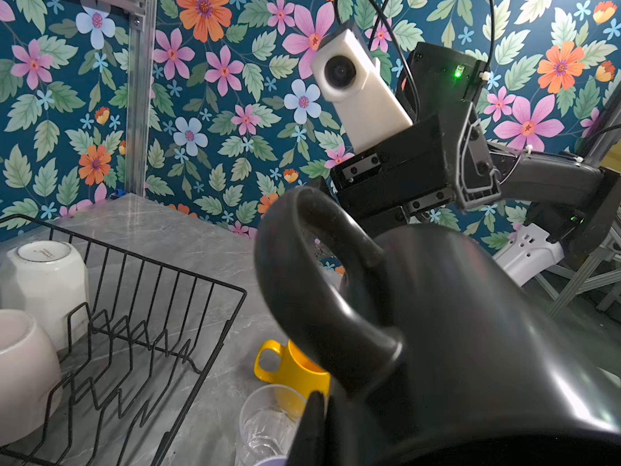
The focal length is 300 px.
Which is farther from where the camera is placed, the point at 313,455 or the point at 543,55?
the point at 543,55

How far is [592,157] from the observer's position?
1.950ft

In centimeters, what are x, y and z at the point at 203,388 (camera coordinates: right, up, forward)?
(-15.0, -20.7, 44.3)

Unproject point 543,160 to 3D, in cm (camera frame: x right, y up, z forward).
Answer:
(27.8, 8.0, 33.1)

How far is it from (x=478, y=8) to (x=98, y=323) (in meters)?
0.845

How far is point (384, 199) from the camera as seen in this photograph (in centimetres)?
24.7

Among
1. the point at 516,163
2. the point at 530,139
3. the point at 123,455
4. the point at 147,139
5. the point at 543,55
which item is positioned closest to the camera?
the point at 516,163

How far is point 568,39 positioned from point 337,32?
0.640m

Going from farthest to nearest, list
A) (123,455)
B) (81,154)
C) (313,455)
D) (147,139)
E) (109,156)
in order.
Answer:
(147,139) → (109,156) → (81,154) → (123,455) → (313,455)

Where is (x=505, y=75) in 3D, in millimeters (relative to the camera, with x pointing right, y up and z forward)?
(410, 308, 592)

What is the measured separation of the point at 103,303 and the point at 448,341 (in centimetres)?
58.5

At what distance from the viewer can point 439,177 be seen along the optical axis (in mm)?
219

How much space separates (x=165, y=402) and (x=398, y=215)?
0.383 meters

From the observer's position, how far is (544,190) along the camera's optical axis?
35.4 centimetres

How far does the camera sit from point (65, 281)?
1.241 ft

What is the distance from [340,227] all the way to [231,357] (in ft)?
1.540

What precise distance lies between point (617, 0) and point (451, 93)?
1.885ft

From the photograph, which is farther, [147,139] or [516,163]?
[147,139]

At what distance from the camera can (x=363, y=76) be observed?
0.683 feet

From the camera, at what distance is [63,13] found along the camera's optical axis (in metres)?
0.558

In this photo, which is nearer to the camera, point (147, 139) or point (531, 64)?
point (531, 64)

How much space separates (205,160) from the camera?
809mm

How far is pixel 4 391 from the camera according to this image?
29.4cm
